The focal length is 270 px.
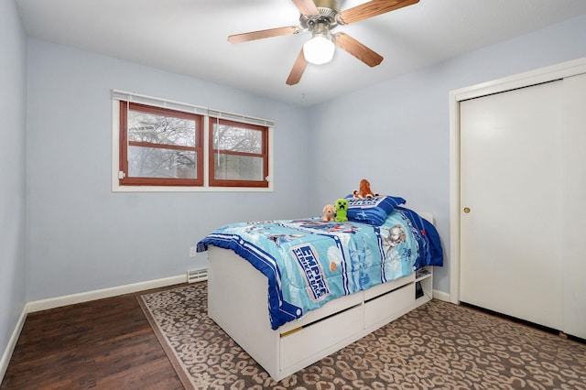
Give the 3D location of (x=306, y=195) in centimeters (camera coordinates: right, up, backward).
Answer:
(22, -1, -451)

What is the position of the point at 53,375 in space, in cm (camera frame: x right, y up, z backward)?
(-142, -108, -162)

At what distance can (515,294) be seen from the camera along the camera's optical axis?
7.95 feet

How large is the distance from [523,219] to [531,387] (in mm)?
1379

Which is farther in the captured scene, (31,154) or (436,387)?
(31,154)

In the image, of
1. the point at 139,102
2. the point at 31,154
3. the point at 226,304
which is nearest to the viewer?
the point at 226,304

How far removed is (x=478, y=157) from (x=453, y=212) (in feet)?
1.92

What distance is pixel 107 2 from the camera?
1982mm

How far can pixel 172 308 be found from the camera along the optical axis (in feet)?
8.39

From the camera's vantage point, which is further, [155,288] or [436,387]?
[155,288]

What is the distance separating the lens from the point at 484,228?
2600 mm

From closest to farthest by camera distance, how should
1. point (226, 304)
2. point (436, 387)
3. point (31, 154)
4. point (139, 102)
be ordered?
point (436, 387)
point (226, 304)
point (31, 154)
point (139, 102)

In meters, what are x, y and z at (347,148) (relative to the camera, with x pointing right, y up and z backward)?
(0.77, 0.65, -3.83)

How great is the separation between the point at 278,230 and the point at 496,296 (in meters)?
2.14

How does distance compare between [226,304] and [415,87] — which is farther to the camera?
[415,87]

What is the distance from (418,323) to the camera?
229 centimetres

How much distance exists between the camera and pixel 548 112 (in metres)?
2.25

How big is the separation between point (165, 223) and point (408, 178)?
113 inches

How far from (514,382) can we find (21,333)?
3.40m

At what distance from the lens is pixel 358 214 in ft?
8.58

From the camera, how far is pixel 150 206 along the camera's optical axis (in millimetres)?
3064

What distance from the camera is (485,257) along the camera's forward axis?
2605 mm

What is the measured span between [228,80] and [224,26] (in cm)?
115
